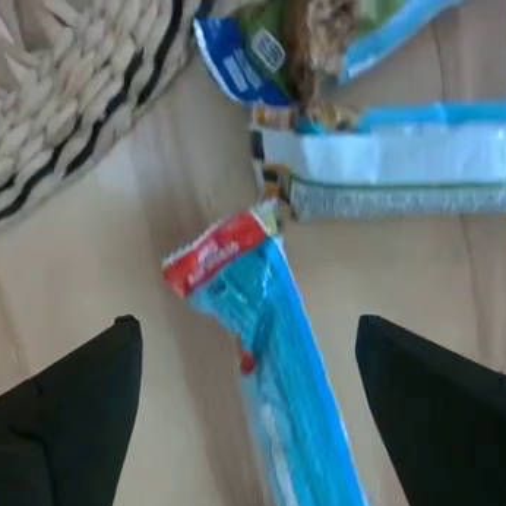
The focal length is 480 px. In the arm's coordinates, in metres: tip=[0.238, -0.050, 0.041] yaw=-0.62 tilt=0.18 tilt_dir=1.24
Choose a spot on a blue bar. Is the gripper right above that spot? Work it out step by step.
Blue bar: at (271, 351)
Where the gripper would land: (256, 307)
Gap right in the picture ≈ 0.003 m
Gap up in the picture ≈ -0.013 m
Picture right, in the arm's axes = (cos(yaw), sin(yaw)) = (cos(-0.62), sin(-0.62)) = (0.814, -0.581)
Picture up, in the arm's axes = (-sin(yaw), cos(yaw)) = (0.581, 0.814)
Move = gap right · picture right + gap up · picture up = 0.003 · (0.814, -0.581) + (-0.013) · (0.581, 0.814) = (-0.005, -0.012) m
Goal = tip + move = (0.238, -0.050) + (-0.005, -0.012) = (0.233, -0.062) m
Distance to move = √((-0.005)² + (-0.012)²) = 0.013 m
Lined up (within 0.02 m)? 0.013 < 0.02, so yes
